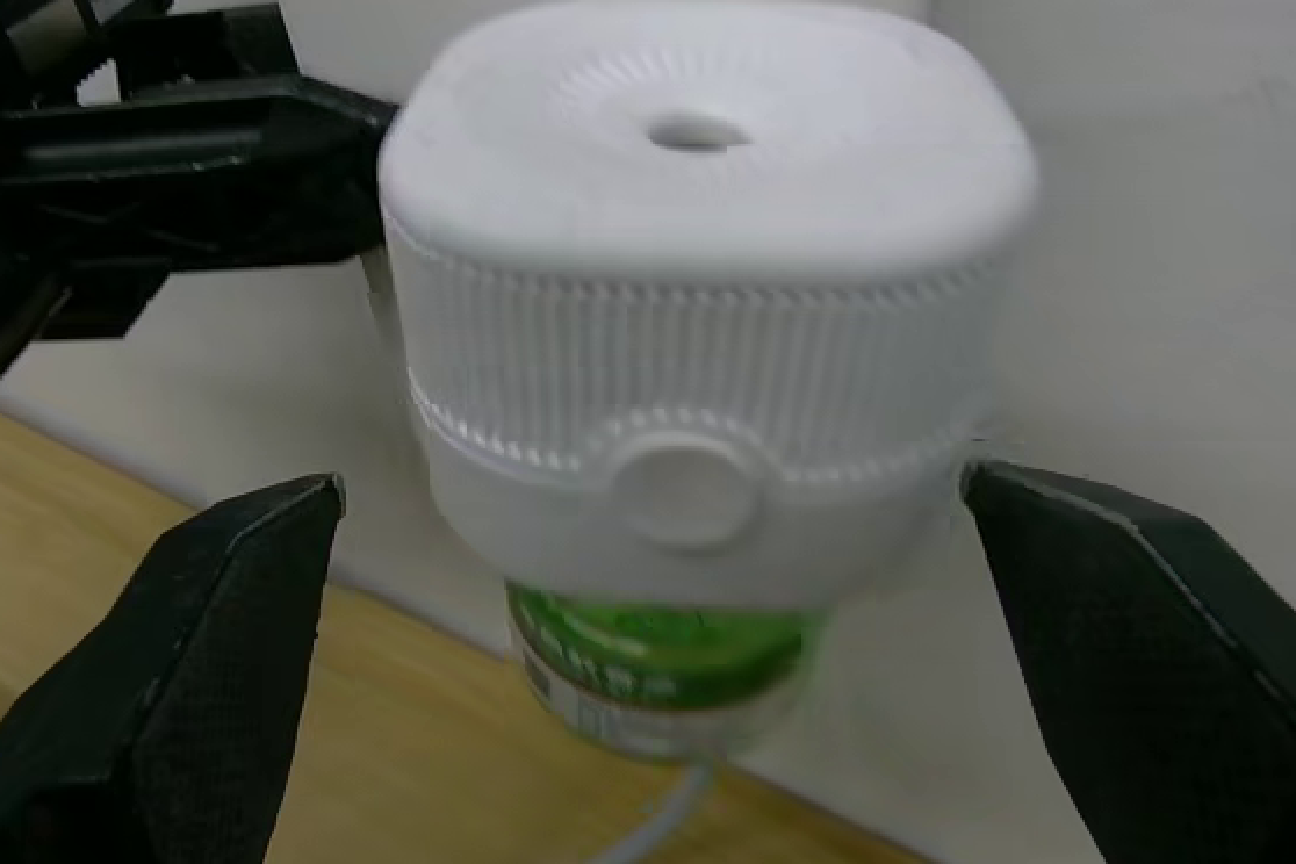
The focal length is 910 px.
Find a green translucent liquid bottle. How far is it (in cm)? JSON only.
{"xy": [663, 684], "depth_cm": 11.2}
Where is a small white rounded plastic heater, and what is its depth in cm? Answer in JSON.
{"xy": [704, 235], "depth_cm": 6.8}
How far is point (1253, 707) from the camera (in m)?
0.061
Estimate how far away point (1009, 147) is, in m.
0.077
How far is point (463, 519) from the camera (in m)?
0.092
